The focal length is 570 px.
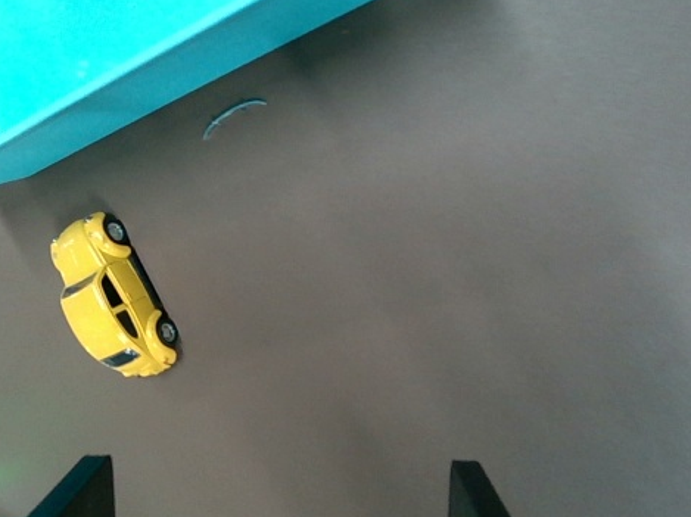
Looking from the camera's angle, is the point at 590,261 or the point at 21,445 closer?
the point at 590,261

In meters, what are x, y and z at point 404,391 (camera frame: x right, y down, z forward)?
(0.033, 0.074, 0.318)

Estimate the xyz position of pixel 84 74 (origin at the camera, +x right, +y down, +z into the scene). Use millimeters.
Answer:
(-151, -107, 325)

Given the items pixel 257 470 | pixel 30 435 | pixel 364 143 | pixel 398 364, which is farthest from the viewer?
pixel 30 435

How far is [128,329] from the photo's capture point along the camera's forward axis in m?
0.33

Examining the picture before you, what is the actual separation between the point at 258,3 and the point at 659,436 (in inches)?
10.61

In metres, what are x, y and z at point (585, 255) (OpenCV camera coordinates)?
(0.113, -0.001, 0.274)

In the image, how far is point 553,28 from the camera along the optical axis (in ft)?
0.84

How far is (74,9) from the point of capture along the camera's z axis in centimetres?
31.8

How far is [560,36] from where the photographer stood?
255mm

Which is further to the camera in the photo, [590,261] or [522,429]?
[522,429]

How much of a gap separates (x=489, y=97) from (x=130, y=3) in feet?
0.65

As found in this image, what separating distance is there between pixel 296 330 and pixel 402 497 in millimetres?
117

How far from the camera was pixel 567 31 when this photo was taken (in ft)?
0.83

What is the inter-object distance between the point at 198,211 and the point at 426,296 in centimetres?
13.9

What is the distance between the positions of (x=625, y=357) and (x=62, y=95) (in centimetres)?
34.0

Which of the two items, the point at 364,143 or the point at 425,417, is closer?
the point at 364,143

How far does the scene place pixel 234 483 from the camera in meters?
0.37

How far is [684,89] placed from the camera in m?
0.25

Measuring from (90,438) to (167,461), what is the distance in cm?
6.4

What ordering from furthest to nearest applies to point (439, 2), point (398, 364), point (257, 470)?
point (257, 470) > point (398, 364) > point (439, 2)

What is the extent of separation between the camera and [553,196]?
0.892 feet

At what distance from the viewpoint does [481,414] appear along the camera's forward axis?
30.8 cm
